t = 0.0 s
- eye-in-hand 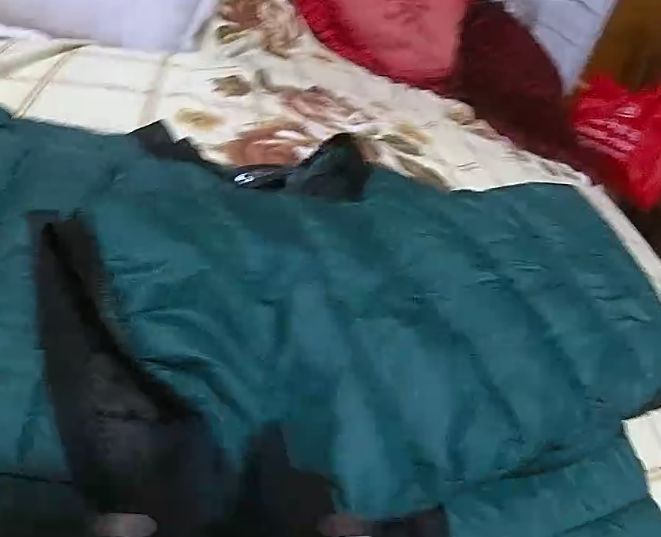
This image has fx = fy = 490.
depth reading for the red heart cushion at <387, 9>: 36 in
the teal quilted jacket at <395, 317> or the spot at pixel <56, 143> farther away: the spot at pixel <56, 143>
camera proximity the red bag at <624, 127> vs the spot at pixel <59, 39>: the spot at pixel <59, 39>
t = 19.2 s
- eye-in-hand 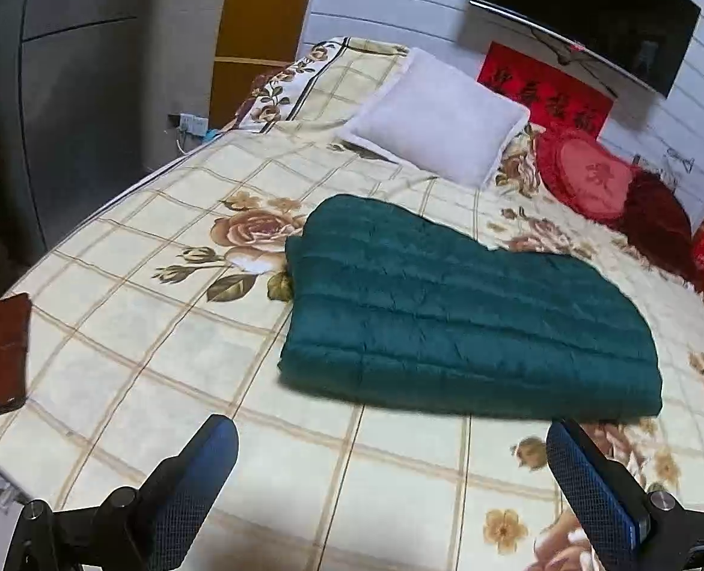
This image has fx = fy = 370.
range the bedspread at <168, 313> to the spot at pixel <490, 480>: 15 in
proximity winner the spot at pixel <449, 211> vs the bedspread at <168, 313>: the bedspread at <168, 313>
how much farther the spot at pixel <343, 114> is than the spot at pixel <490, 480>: 26 in
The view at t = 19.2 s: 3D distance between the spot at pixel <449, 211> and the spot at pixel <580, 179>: 28 in
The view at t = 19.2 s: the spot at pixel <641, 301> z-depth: 25 in
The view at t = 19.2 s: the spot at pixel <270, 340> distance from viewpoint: 15 in
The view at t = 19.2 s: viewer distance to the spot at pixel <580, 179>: 42 in
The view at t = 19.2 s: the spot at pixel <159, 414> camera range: 11 in
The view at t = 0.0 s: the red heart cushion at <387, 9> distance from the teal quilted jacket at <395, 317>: 36 in
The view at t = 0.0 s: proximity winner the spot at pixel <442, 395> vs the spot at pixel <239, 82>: the spot at pixel <442, 395>
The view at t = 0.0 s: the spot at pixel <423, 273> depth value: 9 in
